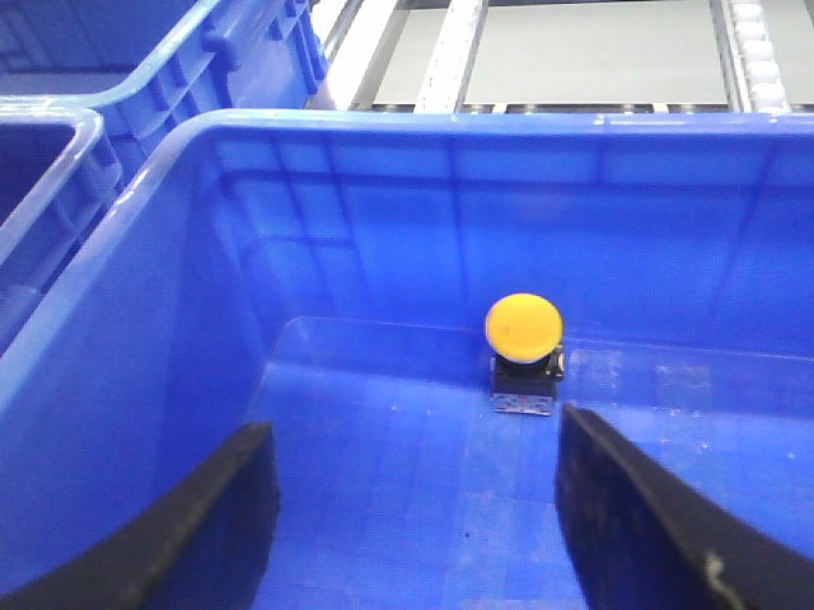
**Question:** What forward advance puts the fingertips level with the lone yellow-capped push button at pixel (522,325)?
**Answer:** 179 millimetres

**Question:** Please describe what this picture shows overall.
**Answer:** A small part with a round yellow cap and a black body sits near the far wall of a blue plastic bin that is otherwise empty. Two dark, blurry gripper fingers reach in from the bottom of the view. Parts of other blue bins and some light metal framing can be seen beyond the bin's edges.

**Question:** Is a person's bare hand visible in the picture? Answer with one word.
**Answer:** No

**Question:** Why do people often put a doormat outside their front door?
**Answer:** It lets people wipe dirt and water off their shoes before going inside.

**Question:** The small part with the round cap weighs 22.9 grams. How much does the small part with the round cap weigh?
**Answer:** The small part with the round cap weighs 22.9 grams.

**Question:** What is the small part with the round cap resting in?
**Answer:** A blue plastic bin

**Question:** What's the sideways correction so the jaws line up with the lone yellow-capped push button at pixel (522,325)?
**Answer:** right: 56 millimetres

